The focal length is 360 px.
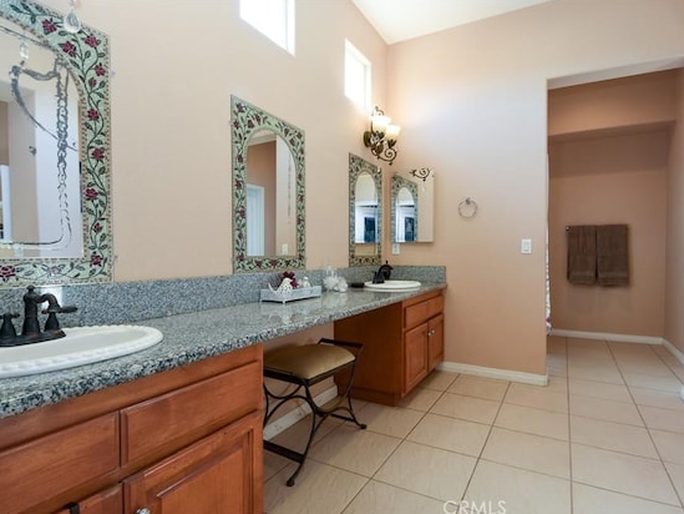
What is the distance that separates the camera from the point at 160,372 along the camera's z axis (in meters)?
0.92

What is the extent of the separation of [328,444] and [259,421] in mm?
1024

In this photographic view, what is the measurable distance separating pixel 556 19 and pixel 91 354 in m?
3.80

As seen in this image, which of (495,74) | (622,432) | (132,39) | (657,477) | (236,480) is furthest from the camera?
(495,74)

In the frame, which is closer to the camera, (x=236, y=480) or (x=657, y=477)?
(x=236, y=480)

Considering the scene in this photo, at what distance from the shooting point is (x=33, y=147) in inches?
47.2

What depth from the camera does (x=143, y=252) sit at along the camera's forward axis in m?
1.50

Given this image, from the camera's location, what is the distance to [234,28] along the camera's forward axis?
6.29 feet

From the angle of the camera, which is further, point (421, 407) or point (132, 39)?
point (421, 407)

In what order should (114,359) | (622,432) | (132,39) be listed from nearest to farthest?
(114,359), (132,39), (622,432)

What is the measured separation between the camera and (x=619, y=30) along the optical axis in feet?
9.01

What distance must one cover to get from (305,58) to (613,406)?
3.25 metres

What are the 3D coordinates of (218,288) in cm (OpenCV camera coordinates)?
(-60, 15, 180)

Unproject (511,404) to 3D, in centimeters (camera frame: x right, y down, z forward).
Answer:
(123, 107, 262)

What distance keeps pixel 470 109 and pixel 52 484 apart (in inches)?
139

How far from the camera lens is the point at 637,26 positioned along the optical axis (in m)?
2.69

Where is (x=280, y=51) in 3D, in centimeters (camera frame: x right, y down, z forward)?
(-37, -126, 224)

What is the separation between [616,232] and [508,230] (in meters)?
2.31

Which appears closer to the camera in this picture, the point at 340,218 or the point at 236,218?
the point at 236,218

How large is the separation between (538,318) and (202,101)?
289 cm

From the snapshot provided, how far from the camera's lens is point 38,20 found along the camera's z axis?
3.94 ft

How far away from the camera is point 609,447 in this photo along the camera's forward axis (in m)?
2.04

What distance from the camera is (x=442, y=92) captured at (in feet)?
11.1
